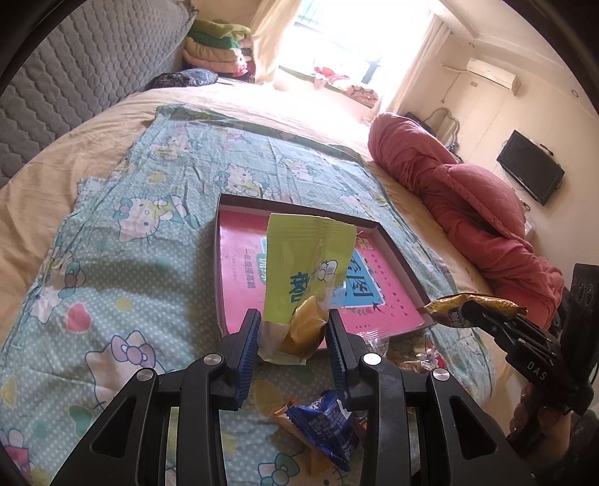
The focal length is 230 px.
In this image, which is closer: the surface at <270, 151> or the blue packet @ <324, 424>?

The blue packet @ <324, 424> is nearer.

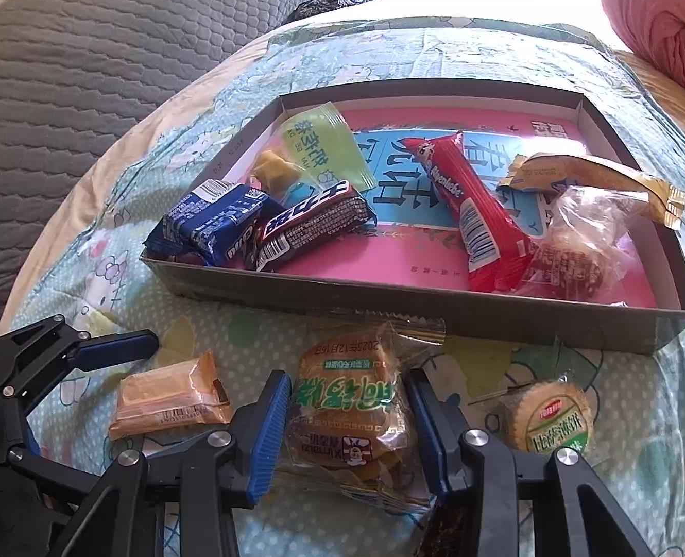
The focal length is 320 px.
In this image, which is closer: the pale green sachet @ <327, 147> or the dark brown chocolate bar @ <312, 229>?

The dark brown chocolate bar is nearer.

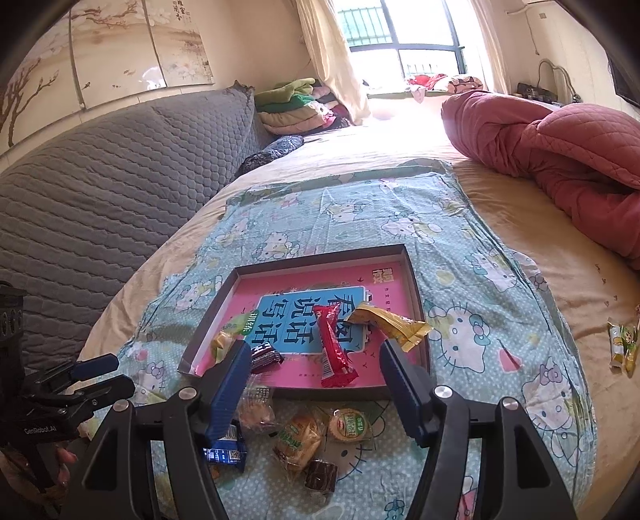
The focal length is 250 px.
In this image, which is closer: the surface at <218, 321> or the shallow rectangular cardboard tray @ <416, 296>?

The shallow rectangular cardboard tray @ <416, 296> is nearer.

